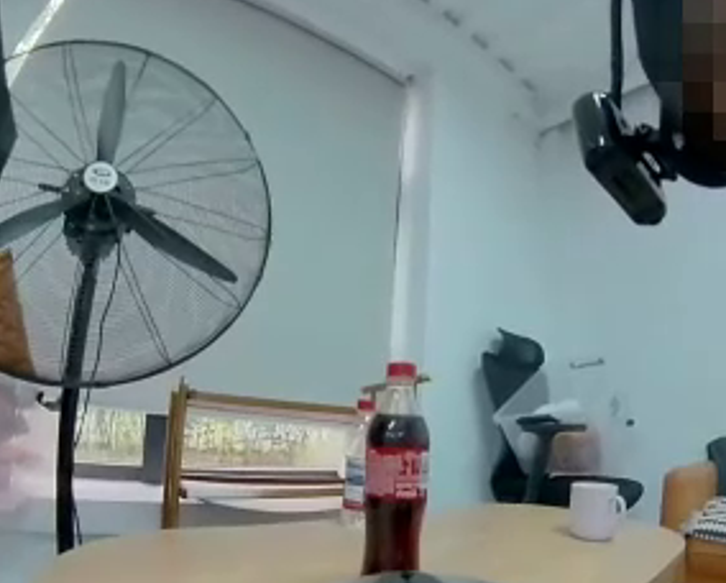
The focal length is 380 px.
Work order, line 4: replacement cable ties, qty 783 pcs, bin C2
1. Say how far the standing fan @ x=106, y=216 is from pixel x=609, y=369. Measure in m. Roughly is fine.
approx 2.0 m
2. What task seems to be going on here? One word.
Unclear
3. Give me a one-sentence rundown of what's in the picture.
A room with a wooden table holding two red-capped bottles and a mug, with a big black fan on the left and an office chair by the far wall.
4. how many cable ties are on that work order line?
The line lists 783 pcs of cable ties.
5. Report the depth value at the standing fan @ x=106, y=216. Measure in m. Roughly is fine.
Around 0.7 m.
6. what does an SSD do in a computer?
It stores data on flash memory and keeps it even when the power is off.
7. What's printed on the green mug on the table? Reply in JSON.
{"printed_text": null, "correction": "the mug is white, not green, and no print is visible on it"}
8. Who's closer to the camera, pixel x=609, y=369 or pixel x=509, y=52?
Closer: pixel x=609, y=369
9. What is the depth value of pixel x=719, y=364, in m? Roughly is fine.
Looks like 1.3 m.
